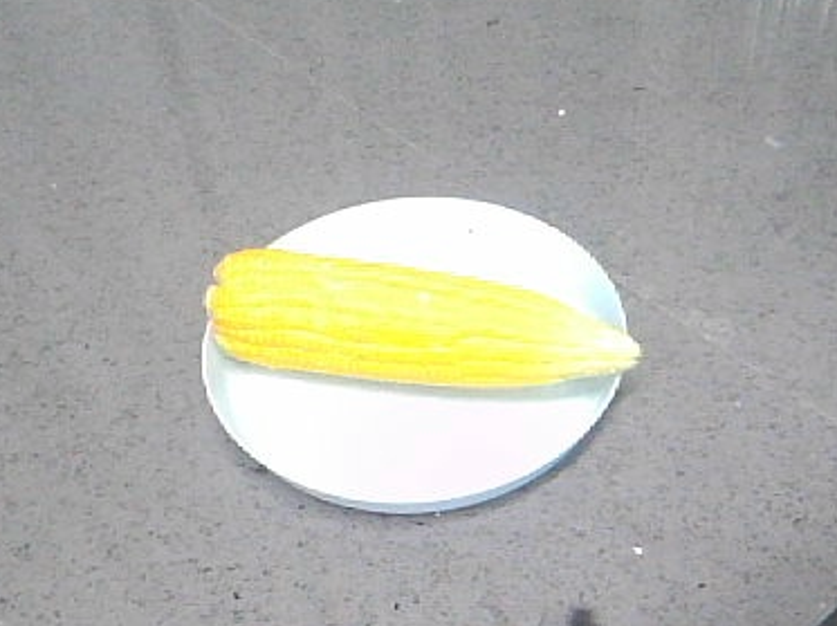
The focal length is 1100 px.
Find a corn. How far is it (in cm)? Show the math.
Pixel: (288, 310)
Edges: (206, 299), (638, 355)
Apparent size = sqrt((638 - 206)**2 + (355 - 299)**2) = 436 px
Real size ~ 18.0 cm
Distance = focal length * real size / apparent size = 1100 * 18.0 / 436 = 45.4 cm
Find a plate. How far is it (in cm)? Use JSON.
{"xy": [369, 445], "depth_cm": 45.8}
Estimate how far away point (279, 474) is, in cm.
43.0
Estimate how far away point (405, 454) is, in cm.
45.5
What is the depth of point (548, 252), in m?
0.514
